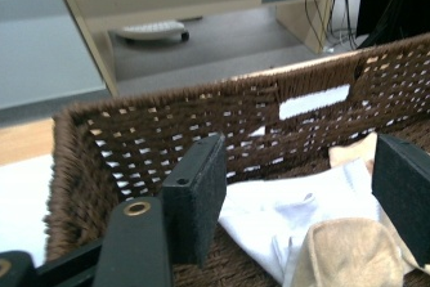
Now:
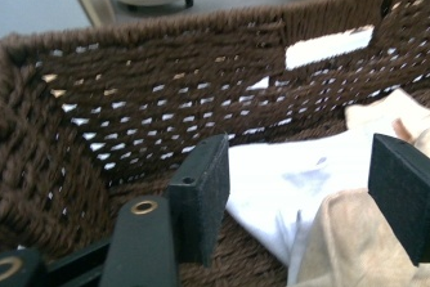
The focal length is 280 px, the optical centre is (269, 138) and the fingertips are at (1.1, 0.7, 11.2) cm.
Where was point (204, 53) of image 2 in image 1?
[215, 110]
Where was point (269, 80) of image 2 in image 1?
[266, 129]
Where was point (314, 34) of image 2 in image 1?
[302, 93]
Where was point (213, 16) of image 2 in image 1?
[224, 84]
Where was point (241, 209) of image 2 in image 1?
[242, 235]
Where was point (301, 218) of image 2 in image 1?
[292, 243]
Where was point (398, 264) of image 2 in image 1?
[368, 279]
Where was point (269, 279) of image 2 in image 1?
out of view
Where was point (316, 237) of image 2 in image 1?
[304, 258]
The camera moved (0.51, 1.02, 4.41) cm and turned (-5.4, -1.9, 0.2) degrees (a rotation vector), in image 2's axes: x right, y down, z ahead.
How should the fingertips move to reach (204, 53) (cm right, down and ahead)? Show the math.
Same point in image 1: (215, 110)
Lens distortion: small
Without the rotation = (215, 110) rotated by (5.4, 1.9, -0.2) degrees = (224, 83)
Disparity in y = 83 - 53 = 30 px
Pixels from centre = 83 - 138 = -55 px
Depth = (focal length * move down - pixels from centre * move ahead) / disparity = (280 * 1.02 - (-55) * 4.41) / 30 = (285.6 - (-242.55)) / 30 = 528.15 / 30 = 17.6 cm
Right of the camera = (x - centre x) * depth / focal length = (204 - 269) * 17.6 / 280 = -4.1 cm
Down from the camera = (y - centre y) * depth / focal length = (53 - 138) * 17.6 / 280 = -5.3 cm
Offset = (right, down, depth) - fingertips = (-4.1, -5.3, 17.6) - (1.1, 0.7, 11.2) = (-5.2, -6.0, 6.4) cm
Between the fingers? no
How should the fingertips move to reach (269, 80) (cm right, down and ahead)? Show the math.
Same point in image 1: (266, 129)
Lens distortion: small
Without the rotation = (266, 129) rotated by (5.4, 1.9, -0.2) degrees = (275, 102)
Disparity in y = 102 - 80 = 22 px
Pixels from centre = 102 - 138 = -36 px
Depth = (focal length * move down - pixels from centre * move ahead) / disparity = (280 * 1.02 - (-36) * 4.41) / 22 = (285.6 - (-158.76)) / 22 = 444.36 / 22 = 20.2 cm
Right of the camera = (x - centre x) * depth / focal length = (269 - 269) * 20.2 / 280 = 0.0 cm
Down from the camera = (y - centre y) * depth / focal length = (80 - 138) * 20.2 / 280 = -4.2 cm
Offset = (right, down, depth) - fingertips = (0.0, -4.2, 20.2) - (1.1, 0.7, 11.2) = (-1.1, -4.9, 9.0) cm
Between the fingers? no
